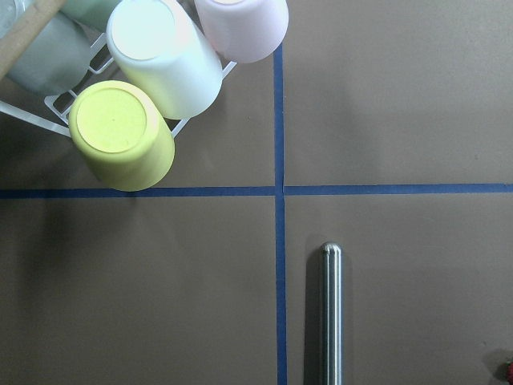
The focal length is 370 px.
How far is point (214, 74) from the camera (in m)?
0.30
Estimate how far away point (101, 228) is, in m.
0.40
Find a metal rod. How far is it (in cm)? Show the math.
Pixel: (332, 321)
Edge pixels: (321, 313), (342, 313)
Size in the image = 342 − 321 = 21 px
Real size ≈ 2.1 cm
Distance from the camera = focal length × real size ÷ size in the image = 370 × 2.1 ÷ 21 = 37.0 cm
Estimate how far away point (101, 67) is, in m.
0.40
